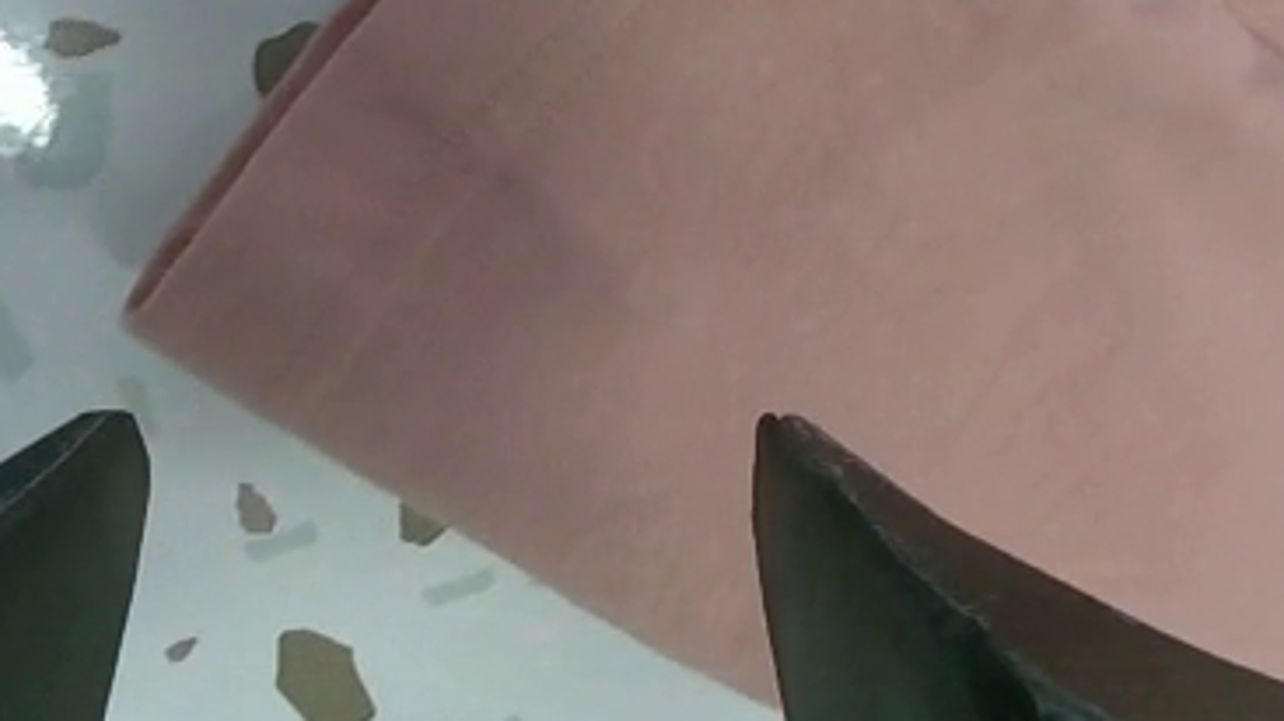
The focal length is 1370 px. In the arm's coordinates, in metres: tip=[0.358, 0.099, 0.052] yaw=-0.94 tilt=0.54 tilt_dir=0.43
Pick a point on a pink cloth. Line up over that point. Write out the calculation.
Pink cloth: pixel (1023, 36)
Where the gripper would land: (419, 298)
Offset right in the image ~ 0.083 m
Offset up in the image ~ 0.036 m
Image right, in the arm's axes = (cos(yaw), sin(yaw)) = (cos(-0.94), sin(-0.94)) = (0.590, -0.808)
Image up, in the arm's axes = (-sin(yaw), cos(yaw)) = (0.808, 0.590)
Move = offset right * image right + offset up * image up = 0.083 * (0.590, -0.808) + 0.036 * (0.808, 0.590) = (0.078, -0.046) m
New position = tip + move = (0.358, 0.099) + (0.078, -0.046) = (0.436, 0.053) m
Length of the move = sqrt(0.078**2 + (-0.046)**2) = 0.091 m
Lined up before moving (within 0.02 m)? 0.091 >= 0.02, so no
